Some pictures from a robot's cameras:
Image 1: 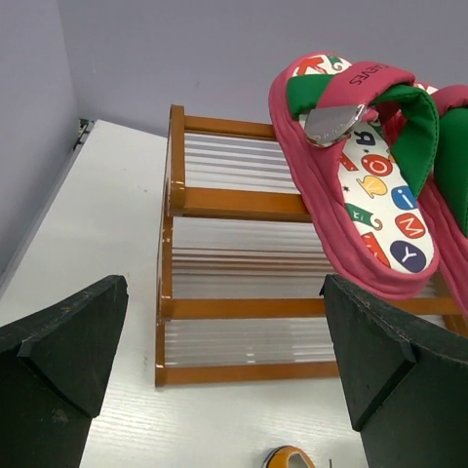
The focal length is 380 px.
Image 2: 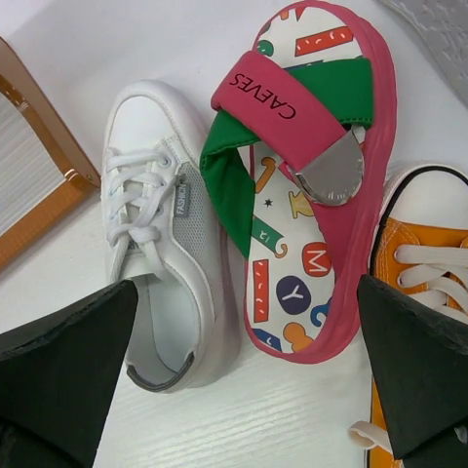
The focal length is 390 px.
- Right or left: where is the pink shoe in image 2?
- right
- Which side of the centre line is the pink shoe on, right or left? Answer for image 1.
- right
